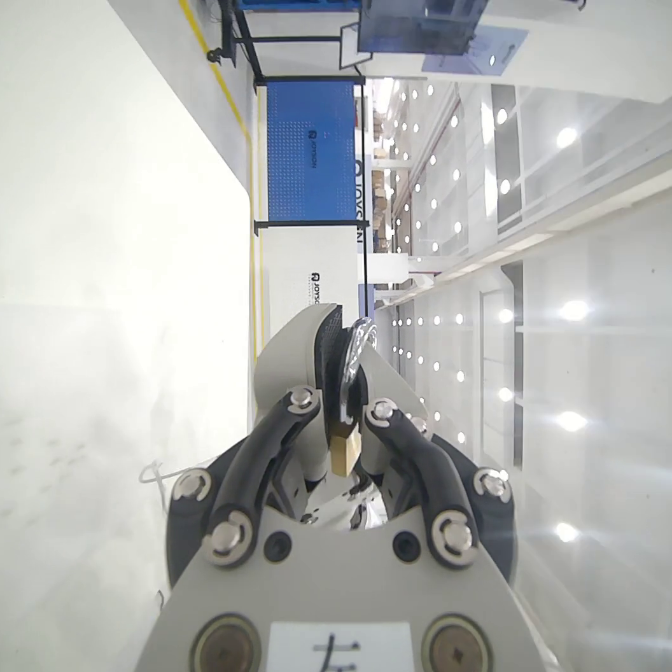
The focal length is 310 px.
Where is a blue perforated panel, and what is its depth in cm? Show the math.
Location: (310, 158)
Edge pixels: (309, 80), (311, 219)
Size in pixels = √((311 − 309)² + (219 − 80)²) = 139 px
Physical size ≈ 122.5 cm
Depth = focal length × physical size / size in pixels = 310 × 122.5 / 139 = 273.2 cm
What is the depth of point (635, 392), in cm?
360.5
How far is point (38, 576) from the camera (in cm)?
18.0
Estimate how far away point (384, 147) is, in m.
7.226
